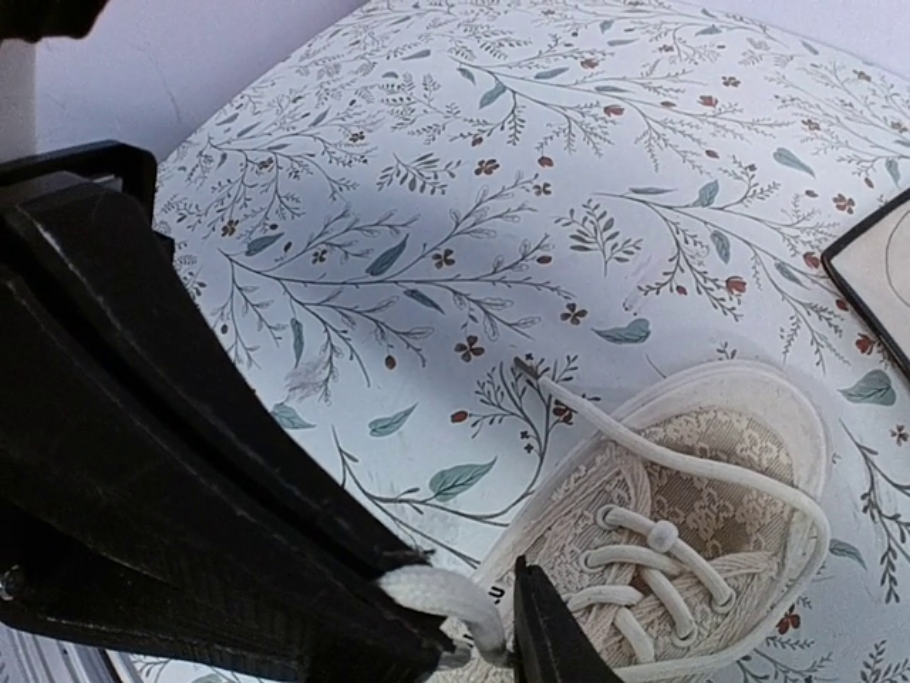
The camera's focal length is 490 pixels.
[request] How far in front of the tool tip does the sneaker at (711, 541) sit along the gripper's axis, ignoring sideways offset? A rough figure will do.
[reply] 4cm
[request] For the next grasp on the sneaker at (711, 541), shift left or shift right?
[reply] Right
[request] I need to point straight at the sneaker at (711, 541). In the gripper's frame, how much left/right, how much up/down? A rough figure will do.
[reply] 9cm right / 4cm down
